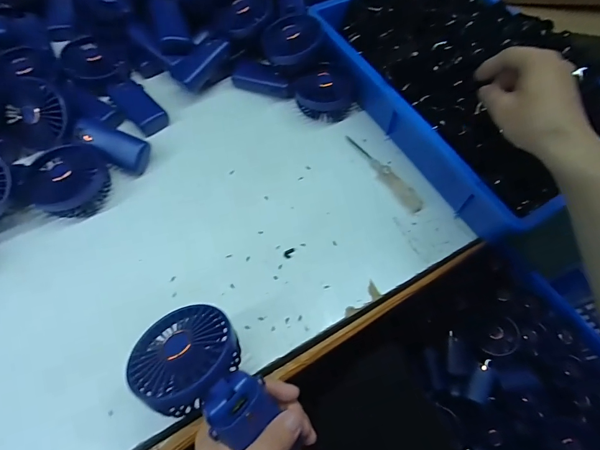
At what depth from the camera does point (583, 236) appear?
32.4cm

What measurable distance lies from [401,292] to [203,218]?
0.258 metres

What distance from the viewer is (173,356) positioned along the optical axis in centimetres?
29.9

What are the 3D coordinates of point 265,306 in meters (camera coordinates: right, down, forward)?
(-0.038, 0.090, 0.416)

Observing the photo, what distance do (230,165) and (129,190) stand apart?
5.13 inches

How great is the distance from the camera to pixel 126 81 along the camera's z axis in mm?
552

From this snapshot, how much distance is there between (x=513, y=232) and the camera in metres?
0.398

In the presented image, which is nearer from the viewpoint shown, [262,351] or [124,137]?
[262,351]

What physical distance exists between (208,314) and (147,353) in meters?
0.056

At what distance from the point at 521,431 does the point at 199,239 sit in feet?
2.263

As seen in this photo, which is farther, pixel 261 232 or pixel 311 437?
pixel 261 232

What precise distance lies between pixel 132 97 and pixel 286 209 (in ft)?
0.882

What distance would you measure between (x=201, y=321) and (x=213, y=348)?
30 millimetres

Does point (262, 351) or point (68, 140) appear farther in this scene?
point (68, 140)

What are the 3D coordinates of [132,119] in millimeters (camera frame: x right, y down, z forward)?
(-229, -144, 522)

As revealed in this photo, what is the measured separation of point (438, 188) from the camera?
1.580 ft

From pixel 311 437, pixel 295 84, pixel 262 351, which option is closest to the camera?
pixel 311 437

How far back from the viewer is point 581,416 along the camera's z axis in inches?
28.23

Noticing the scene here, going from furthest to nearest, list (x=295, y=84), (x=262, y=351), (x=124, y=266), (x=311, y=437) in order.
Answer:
(x=295, y=84) > (x=124, y=266) > (x=262, y=351) > (x=311, y=437)

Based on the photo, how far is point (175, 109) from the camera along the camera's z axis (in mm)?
557

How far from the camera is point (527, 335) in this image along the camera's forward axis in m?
0.770

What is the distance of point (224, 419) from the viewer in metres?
0.265

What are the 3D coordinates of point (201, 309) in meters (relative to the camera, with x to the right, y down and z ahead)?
(-0.086, 0.074, 0.331)
